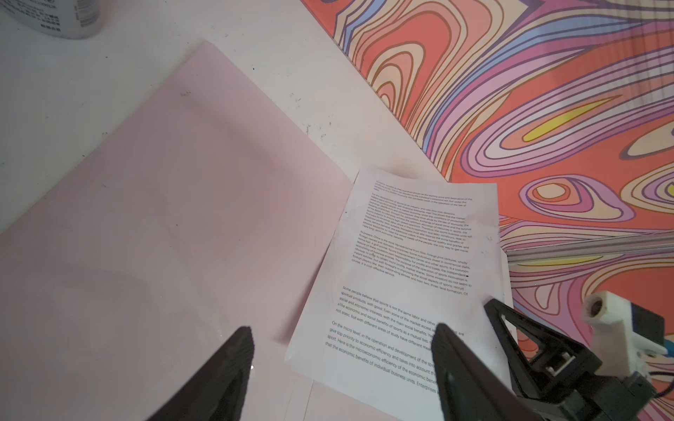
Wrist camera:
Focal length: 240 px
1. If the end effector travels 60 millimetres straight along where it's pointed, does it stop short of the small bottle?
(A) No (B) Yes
B
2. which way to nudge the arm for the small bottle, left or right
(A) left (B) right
A
